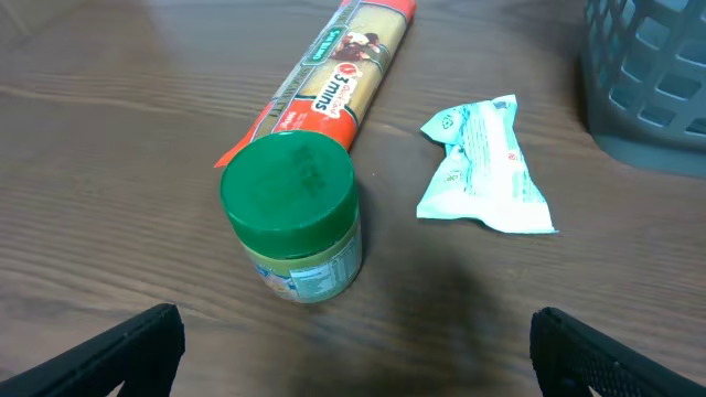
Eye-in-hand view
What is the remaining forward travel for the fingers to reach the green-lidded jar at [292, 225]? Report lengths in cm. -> ~6 cm.
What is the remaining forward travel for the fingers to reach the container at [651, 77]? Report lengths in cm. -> ~16 cm.
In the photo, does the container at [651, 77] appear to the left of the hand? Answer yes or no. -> No.
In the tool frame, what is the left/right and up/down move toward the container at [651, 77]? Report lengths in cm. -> 18 cm to the right, then 4 cm up.
